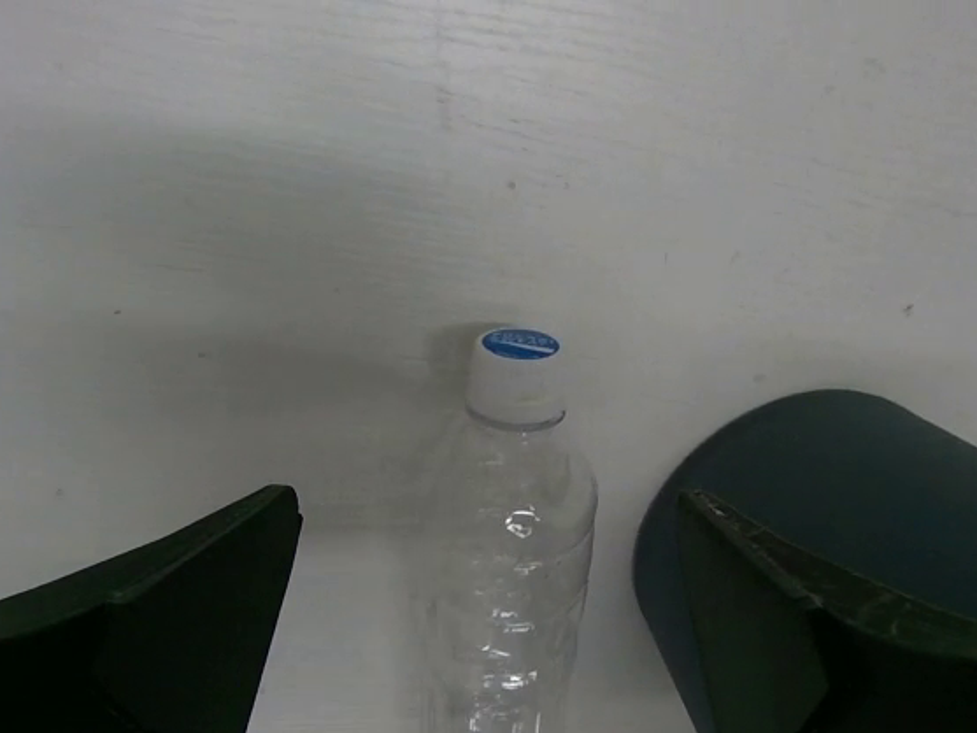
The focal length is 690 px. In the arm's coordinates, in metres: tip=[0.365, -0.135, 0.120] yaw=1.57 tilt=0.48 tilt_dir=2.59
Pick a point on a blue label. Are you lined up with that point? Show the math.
Blue label: at (507, 342)
Going straight down, the gripper lands at: (412, 336)
Gap right in the image: about 0.027 m
Gap up in the image: about 0.005 m
Image right, in the arm's axes = (cos(yaw), sin(yaw)) = (cos(1.57), sin(1.57)) = (0.001, 1.000)
Image up, in the arm's axes = (-sin(yaw), cos(yaw)) = (-1.000, 0.001)
Move = gap right * image right + gap up * image up = 0.027 * (0.001, 1.000) + 0.005 * (-1.000, 0.001) = (-0.005, 0.027) m
Target = tip + move = (0.365, -0.135) + (-0.005, 0.027) = (0.360, -0.108) m
Distance to move = sqrt((-0.005)^2 + 0.027^2) = 0.027 m
Lined up (within 0.02 m)? 0.027 >= 0.02, so no
